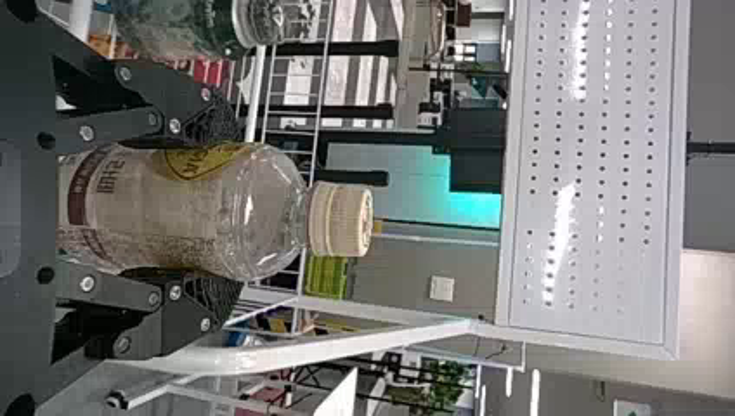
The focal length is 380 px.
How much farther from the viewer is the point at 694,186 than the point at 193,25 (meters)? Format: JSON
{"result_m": 1.94}
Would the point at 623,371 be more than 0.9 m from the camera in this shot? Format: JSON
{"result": true}
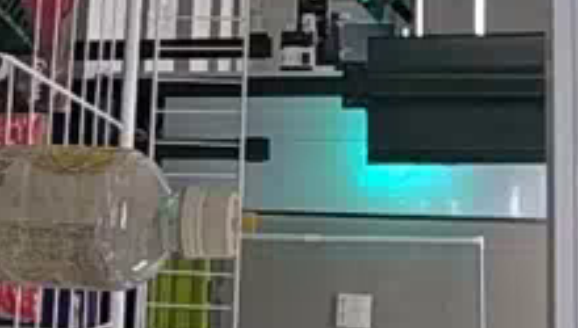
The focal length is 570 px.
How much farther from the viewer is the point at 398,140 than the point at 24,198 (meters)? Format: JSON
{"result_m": 1.25}
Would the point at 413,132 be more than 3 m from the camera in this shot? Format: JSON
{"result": false}
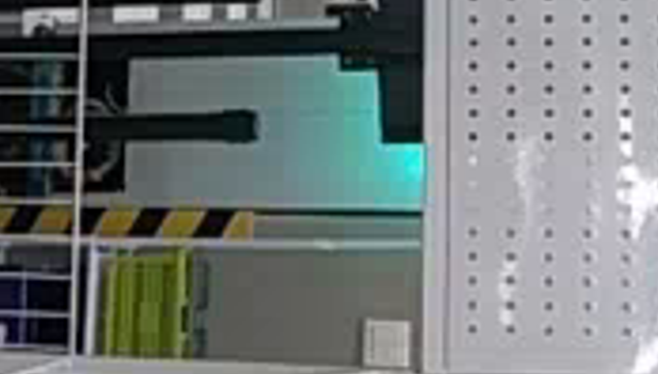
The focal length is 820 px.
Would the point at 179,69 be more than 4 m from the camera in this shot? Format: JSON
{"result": false}
